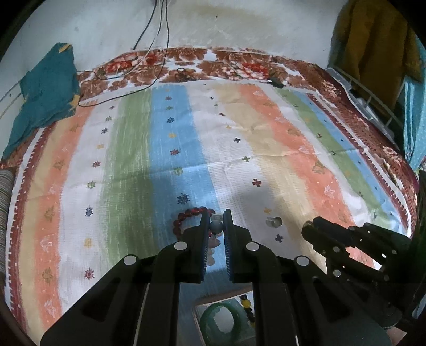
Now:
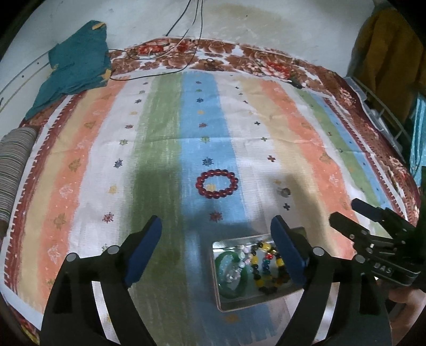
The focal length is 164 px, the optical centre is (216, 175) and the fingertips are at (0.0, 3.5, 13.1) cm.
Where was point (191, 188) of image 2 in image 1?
[168, 234]
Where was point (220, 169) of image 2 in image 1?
[198, 208]
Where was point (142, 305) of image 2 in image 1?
out of view
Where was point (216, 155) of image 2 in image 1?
[192, 189]
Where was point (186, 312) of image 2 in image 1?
out of view
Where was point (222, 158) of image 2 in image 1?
[199, 192]
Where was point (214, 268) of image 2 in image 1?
[199, 327]
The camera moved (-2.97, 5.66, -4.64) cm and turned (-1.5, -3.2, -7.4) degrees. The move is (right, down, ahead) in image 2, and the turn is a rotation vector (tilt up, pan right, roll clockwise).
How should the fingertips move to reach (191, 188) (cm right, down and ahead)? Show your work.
Match in image 1: (168, 234)
Lens distortion: too large to triangulate
Depth ≈ 29.7 cm
Right of the camera = (x - centre x) * depth / focal length = (191 - 216) * 29.7 / 164 = -4.5 cm
Down from the camera = (y - centre y) * depth / focal length = (188 - 175) * 29.7 / 164 = 2.4 cm
From the fingertips = (right, down, depth) - fingertips = (-4.5, 2.4, 29.7) - (0.0, 3.5, 13.1) = (-4.5, -1.1, 16.6) cm
Is that point where the fingertips would close? no
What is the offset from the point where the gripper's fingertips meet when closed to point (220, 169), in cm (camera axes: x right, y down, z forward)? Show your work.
Match in image 1: (198, 208)
Lens distortion: small
Without the rotation = (198, 208) rotated by (1.5, 3.2, 7.4) degrees = (203, 201)
Shift in y = 201 - 169 = 32 px
Pixels from centre = 201 - 175 = 26 px
Depth = (focal length * move down - pixels from centre * move ahead) / shift = (164 * 5.66 - 26 * (-4.64)) / 32 = (928.24 - (-120.64)) / 32 = 1048.88 / 32 = 32.8 cm
Right of the camera = (x - centre x) * depth / focal length = (220 - 216) * 32.8 / 164 = 0.8 cm
Down from the camera = (y - centre y) * depth / focal length = (169 - 175) * 32.8 / 164 = -1.2 cm
From the fingertips = (right, down, depth) - fingertips = (0.8, -1.2, 32.8) - (0.0, 3.5, 13.1) = (0.8, -4.7, 19.7) cm
Is that point where the fingertips would close? no
